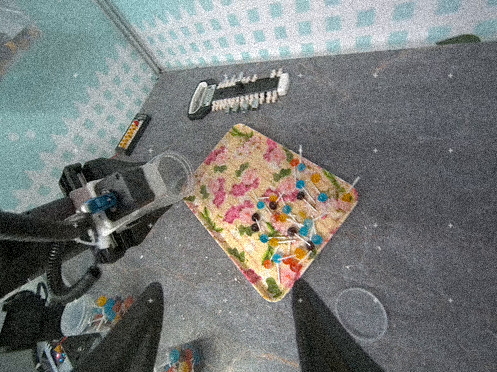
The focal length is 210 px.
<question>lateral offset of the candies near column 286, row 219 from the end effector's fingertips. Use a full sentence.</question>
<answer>Laterally, the candies near column 286, row 219 lie away from the gripper tips by 10 centimetres to the right.</answer>
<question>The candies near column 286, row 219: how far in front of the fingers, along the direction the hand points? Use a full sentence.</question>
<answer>Ignoring sideways offset, the candies near column 286, row 219 are ahead of the fingertips along the approach axis by 23 centimetres.</answer>
